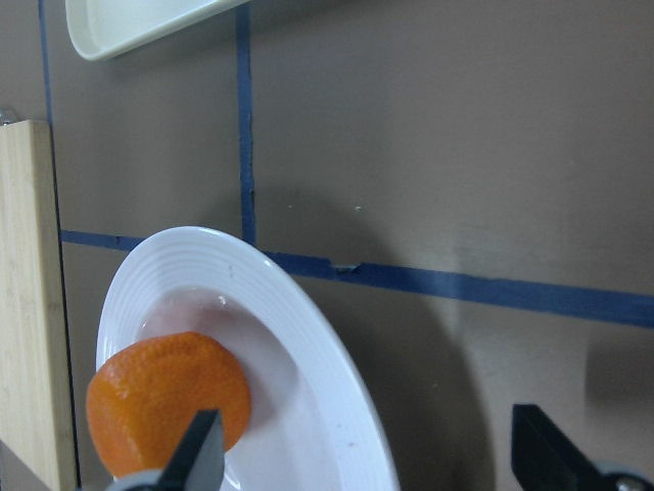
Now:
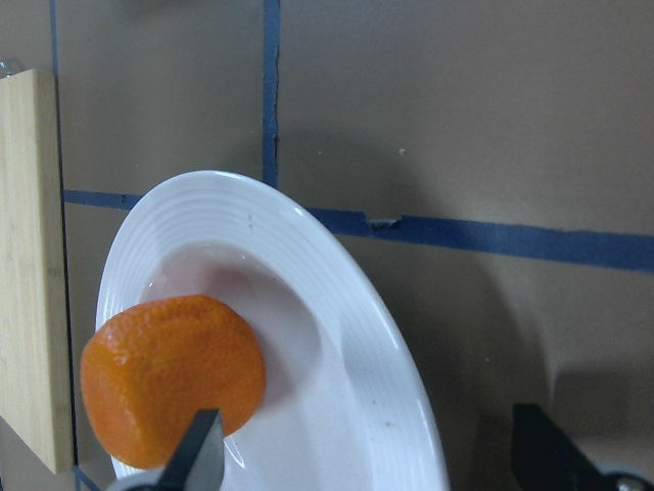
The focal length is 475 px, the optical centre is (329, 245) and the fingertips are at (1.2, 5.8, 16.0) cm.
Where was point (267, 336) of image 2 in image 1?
[251, 366]
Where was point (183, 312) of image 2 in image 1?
[175, 349]
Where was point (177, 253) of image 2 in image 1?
[168, 295]
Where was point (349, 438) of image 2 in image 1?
[325, 456]
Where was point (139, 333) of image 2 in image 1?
[138, 370]
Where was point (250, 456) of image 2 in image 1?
[241, 474]
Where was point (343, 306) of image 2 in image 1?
[311, 346]
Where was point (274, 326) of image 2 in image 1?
[257, 358]
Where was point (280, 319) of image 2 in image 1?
[261, 352]
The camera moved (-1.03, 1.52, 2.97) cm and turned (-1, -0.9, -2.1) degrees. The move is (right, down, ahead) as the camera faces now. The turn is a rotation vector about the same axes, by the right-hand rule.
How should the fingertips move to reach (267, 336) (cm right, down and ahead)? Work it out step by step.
Same point in image 1: (251, 366)
Lens distortion: small
Without the rotation = (251, 366) rotated by (1, 0.9, 2.1) degrees = (255, 354)
Disparity in y = 354 - 336 = 18 px
Pixels from centre = 354 - 245 = 109 px
Depth = (focal length · move down - pixels from centre · move ahead) / disparity = (475 · 1.52 - 109 · 2.97) / 18 = (722 - 323.73) / 18 = 398.27 / 18 = 22.1 cm
Right of the camera = (x - centre x) · depth / focal length = (267 - 329) · 22.1 / 475 = -2.9 cm
Down from the camera = (y - centre y) · depth / focal length = (336 - 245) · 22.1 / 475 = 4.2 cm
From the fingertips = (right, down, depth) - fingertips = (-2.9, 4.2, 22.1) - (1.2, 5.8, 16.0) = (-4.1, -1.6, 6.1) cm
Between the fingers? no
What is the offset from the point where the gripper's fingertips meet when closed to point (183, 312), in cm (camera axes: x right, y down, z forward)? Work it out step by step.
Same point in image 1: (175, 349)
Lens distortion: small
Without the rotation = (175, 349) rotated by (1, 0.9, 2.1) degrees = (180, 334)
Disparity in y = 334 - 312 = 22 px
Pixels from centre = 334 - 245 = 89 px
Depth = (focal length · move down - pixels from centre · move ahead) / disparity = (475 · 1.52 - 89 · 2.97) / 22 = (722 - 264.33) / 22 = 457.67 / 22 = 20.8 cm
Right of the camera = (x - centre x) · depth / focal length = (183 - 329) · 20.8 / 475 = -6.4 cm
Down from the camera = (y - centre y) · depth / focal length = (312 - 245) · 20.8 / 475 = 2.9 cm
From the fingertips = (right, down, depth) - fingertips = (-6.4, 2.9, 20.8) - (1.2, 5.8, 16.0) = (-7.6, -2.9, 4.8) cm
Between the fingers? no
